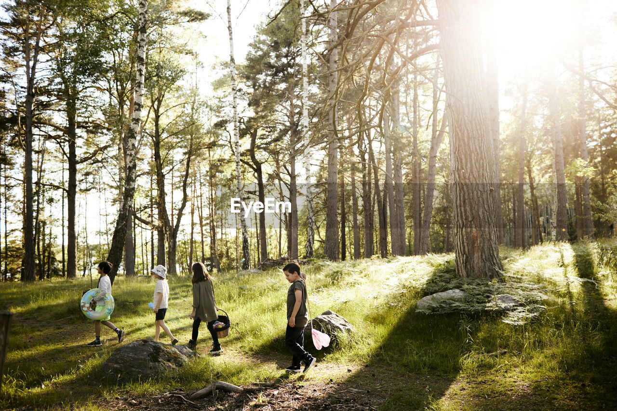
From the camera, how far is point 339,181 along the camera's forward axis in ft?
96.6

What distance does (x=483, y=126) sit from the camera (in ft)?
23.4

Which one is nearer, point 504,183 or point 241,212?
point 241,212

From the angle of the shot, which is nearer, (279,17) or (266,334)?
(266,334)

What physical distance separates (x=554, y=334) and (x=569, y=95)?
18741 millimetres

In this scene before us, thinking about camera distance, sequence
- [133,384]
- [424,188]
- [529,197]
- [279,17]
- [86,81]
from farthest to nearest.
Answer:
[529,197] > [424,188] > [279,17] > [86,81] > [133,384]

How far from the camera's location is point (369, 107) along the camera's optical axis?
33.2 feet

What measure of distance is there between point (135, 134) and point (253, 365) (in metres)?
9.74

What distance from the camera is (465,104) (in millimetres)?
7141

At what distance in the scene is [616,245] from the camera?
8.82 metres

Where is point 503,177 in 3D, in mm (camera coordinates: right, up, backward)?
(18802, 2696, -33125)

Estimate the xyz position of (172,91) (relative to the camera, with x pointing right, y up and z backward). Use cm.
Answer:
(-776, 654, -1966)

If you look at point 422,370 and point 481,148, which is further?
point 481,148

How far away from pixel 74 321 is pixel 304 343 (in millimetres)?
6902

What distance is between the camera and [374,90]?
6691mm

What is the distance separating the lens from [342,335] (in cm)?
632

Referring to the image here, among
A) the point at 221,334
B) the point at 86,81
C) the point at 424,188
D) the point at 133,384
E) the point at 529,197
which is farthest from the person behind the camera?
the point at 529,197

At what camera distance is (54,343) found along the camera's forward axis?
7469mm

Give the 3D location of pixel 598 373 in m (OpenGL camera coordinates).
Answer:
(3.41, -1.98, -4.04)

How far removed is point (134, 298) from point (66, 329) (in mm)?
2726

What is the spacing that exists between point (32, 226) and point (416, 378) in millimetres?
19388

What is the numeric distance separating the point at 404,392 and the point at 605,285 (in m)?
4.78

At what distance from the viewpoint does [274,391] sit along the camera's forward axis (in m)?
4.72
